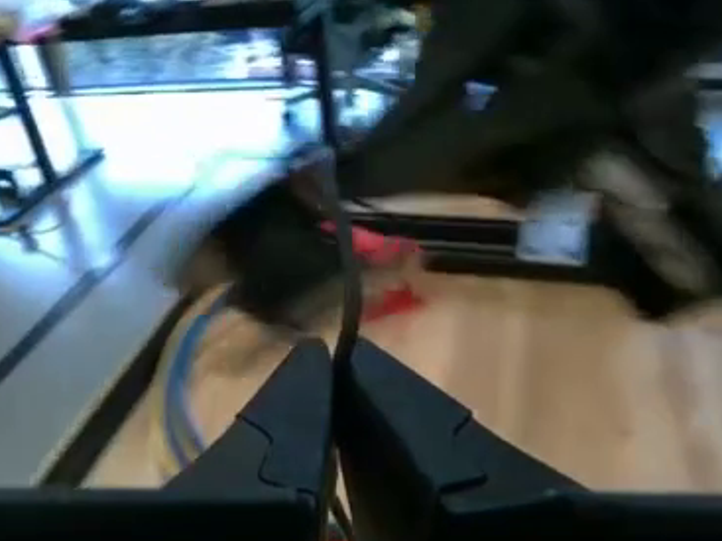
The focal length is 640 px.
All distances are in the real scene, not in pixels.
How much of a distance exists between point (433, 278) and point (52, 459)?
1.189ft

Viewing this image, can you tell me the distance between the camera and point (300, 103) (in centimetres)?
333.9

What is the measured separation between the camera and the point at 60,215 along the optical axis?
2.551 m

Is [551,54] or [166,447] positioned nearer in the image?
[551,54]

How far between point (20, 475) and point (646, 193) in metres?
1.621

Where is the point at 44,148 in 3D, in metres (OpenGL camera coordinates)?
(-1.425, 0.550, -2.677)

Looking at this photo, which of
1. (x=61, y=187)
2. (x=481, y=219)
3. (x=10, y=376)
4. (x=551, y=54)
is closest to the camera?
(x=551, y=54)

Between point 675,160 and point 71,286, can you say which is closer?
point 675,160

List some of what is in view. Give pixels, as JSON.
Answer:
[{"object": "cord", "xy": [351, 284]}]

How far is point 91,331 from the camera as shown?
1.893 meters

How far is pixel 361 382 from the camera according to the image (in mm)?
87

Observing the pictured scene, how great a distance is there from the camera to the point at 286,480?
60mm

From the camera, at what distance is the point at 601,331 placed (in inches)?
21.18

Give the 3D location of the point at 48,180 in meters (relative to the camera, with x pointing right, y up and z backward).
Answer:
(-1.433, 0.415, -2.732)

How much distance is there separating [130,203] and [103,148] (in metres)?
0.701

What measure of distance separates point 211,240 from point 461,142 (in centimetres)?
7.9

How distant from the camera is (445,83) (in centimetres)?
19.4

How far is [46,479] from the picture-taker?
0.417 meters
